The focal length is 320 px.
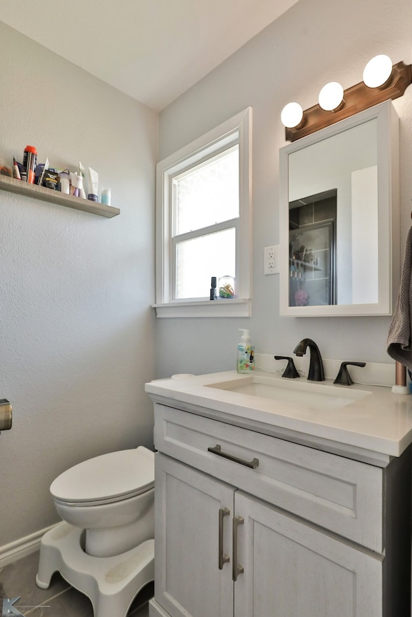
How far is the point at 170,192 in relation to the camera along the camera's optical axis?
211 cm

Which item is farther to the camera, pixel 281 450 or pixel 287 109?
pixel 287 109

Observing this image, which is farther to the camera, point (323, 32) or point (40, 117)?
point (40, 117)

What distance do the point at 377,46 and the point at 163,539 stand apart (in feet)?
6.12

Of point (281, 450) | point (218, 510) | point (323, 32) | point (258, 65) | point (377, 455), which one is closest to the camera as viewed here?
point (377, 455)

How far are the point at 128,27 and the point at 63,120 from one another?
0.55 m

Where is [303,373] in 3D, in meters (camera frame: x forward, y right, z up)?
(1.30, 0.39, -0.26)

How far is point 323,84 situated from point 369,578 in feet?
5.14

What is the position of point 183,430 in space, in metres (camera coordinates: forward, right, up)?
(1.02, -0.07, -0.39)

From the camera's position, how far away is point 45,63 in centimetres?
166

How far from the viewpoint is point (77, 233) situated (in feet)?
5.77

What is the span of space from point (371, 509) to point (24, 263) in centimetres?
165

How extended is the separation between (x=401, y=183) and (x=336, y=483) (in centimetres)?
95

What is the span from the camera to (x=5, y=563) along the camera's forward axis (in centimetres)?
145

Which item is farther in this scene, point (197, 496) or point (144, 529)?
point (144, 529)

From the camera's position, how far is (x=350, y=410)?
2.54 ft

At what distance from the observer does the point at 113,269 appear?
1.92m

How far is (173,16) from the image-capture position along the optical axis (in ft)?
4.86

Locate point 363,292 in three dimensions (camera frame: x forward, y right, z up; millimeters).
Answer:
(1093, 535, 55)

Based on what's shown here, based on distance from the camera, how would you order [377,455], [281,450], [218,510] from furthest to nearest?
1. [218,510]
2. [281,450]
3. [377,455]

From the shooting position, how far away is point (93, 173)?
1755 mm

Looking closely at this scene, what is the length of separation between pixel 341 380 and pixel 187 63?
180cm

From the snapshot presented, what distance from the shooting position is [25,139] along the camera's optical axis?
1585 millimetres
